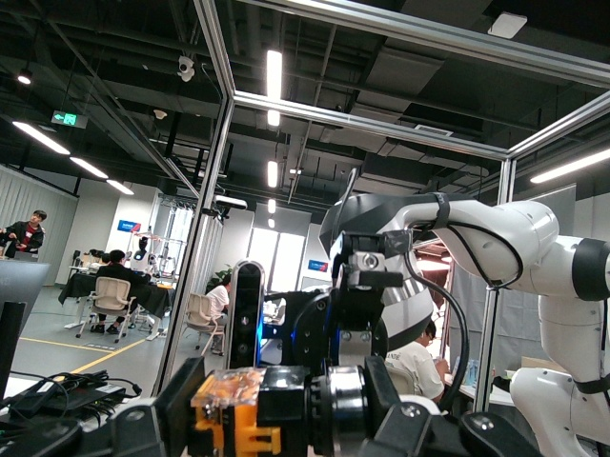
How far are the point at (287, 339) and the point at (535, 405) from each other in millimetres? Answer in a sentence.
It's about 742 mm.
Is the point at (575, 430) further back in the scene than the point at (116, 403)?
no
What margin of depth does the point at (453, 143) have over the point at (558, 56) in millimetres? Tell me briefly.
Around 578 mm deeper.
